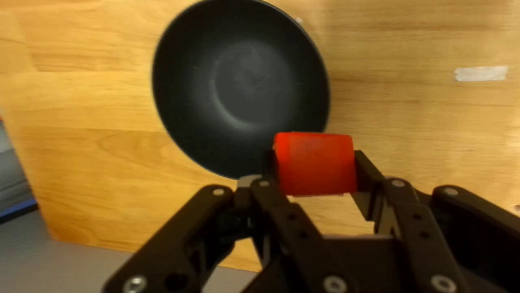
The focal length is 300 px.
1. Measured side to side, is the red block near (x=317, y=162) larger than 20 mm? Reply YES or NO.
YES
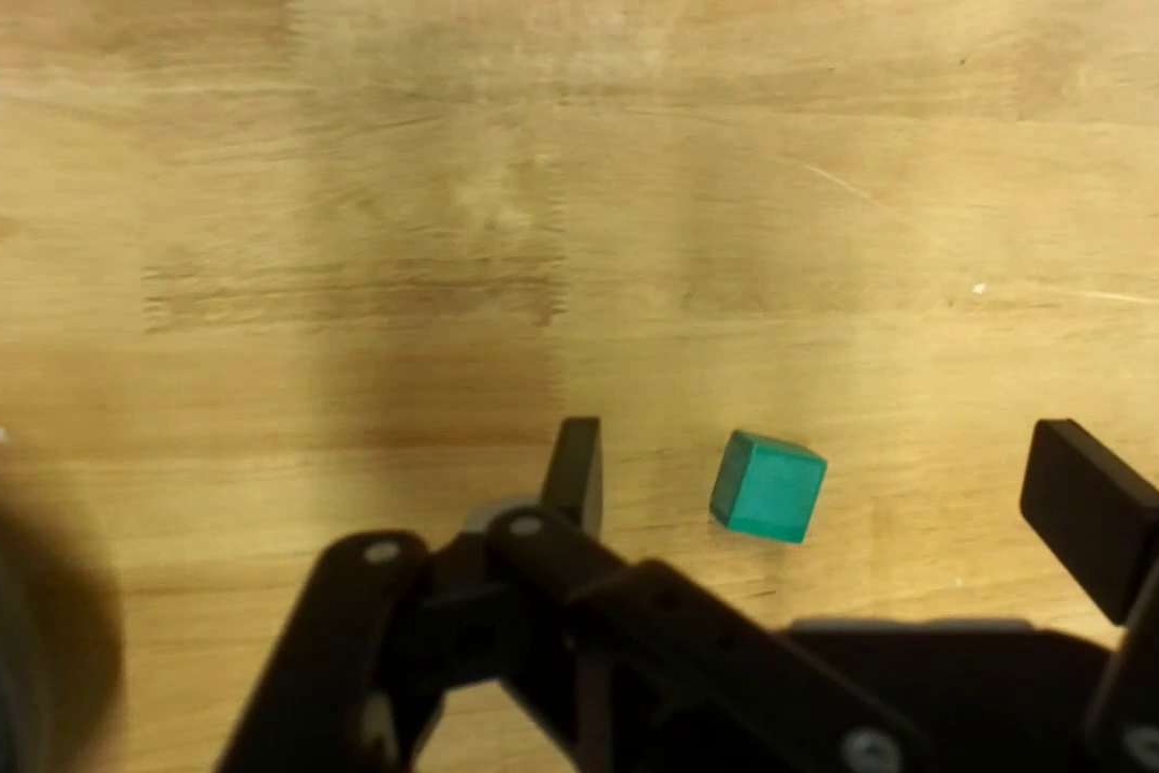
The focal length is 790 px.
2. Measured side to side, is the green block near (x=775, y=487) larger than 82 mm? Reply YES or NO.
NO
